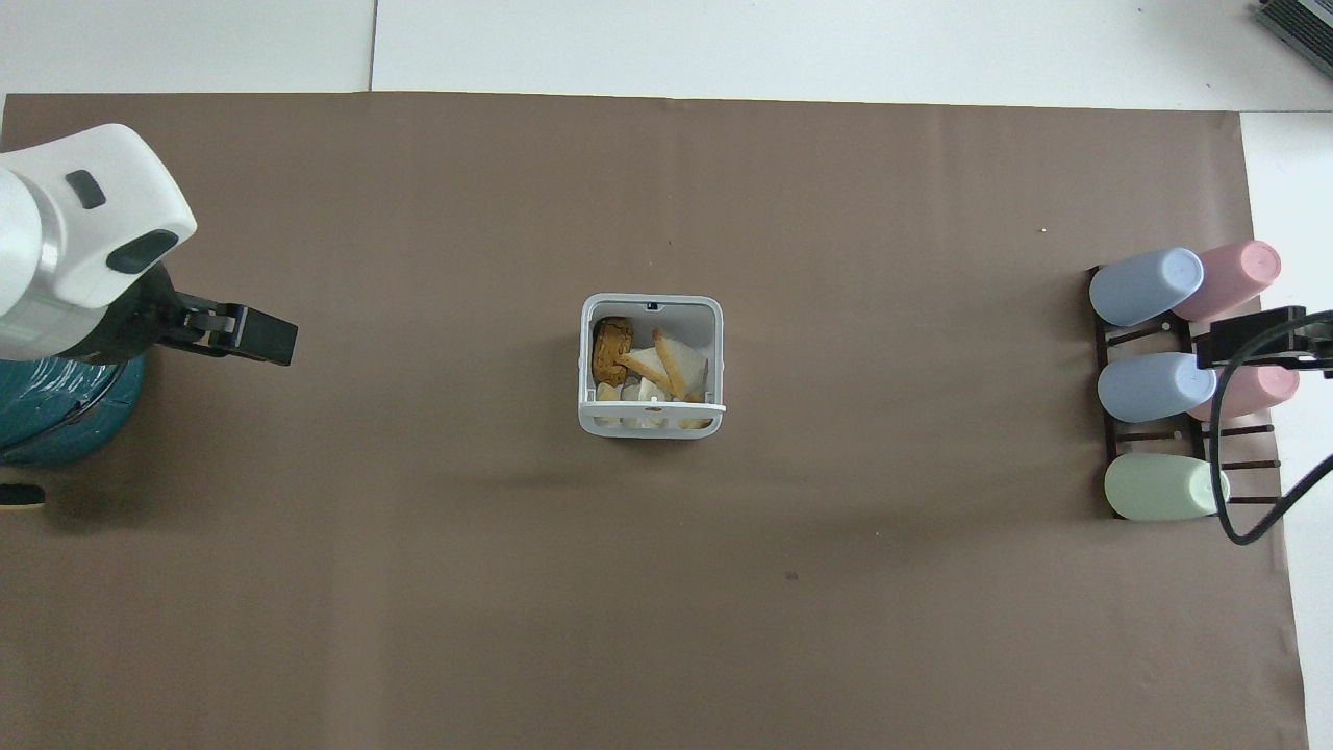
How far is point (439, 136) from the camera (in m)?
0.925
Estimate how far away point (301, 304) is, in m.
0.888
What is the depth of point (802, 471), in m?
0.867
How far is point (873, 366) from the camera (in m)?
0.885
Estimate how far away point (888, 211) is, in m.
0.915
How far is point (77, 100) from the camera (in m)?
0.932
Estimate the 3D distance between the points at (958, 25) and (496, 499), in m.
0.867
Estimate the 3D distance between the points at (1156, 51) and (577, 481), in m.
0.944
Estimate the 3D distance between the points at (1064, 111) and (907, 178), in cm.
22.9
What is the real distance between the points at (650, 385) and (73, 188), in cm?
57.9
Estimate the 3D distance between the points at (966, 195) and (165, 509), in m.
1.061
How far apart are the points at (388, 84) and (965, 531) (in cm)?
91.9
